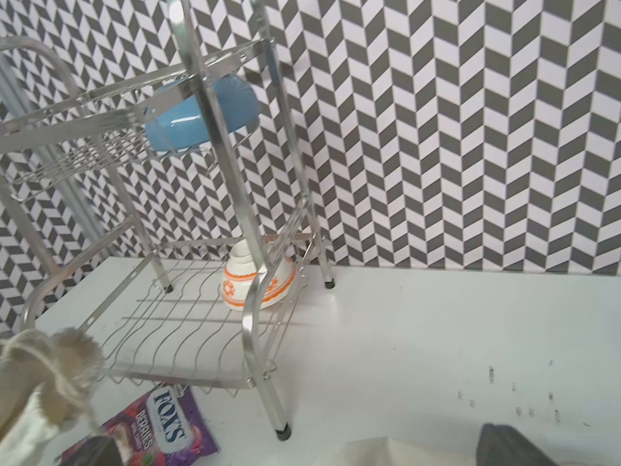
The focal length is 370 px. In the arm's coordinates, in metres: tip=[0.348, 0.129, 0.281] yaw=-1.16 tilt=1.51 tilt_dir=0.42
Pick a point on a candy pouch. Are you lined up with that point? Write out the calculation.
Candy pouch: at (158, 438)
Spot straight below the gripper: below the picture
Offset right in the picture ≈ -0.203 m
Offset up in the picture ≈ 0.193 m
Picture right, in the arm's axes = (cos(yaw), sin(yaw)) = (cos(-1.16), sin(-1.16)) = (0.399, -0.917)
Picture up, in the arm's axes = (-sin(yaw), cos(yaw)) = (0.917, 0.399)
Move = offset right · picture right + offset up · picture up = -0.203 · (0.399, -0.917) + 0.193 · (0.917, 0.399) = (0.096, 0.263) m
New position = tip + move = (0.348, 0.129) + (0.096, 0.263) = (0.444, 0.392) m
Distance to move = √(0.096² + 0.263²) = 0.280 m
Lined up (within 0.02 m)? 0.280 ≥ 0.02, so no
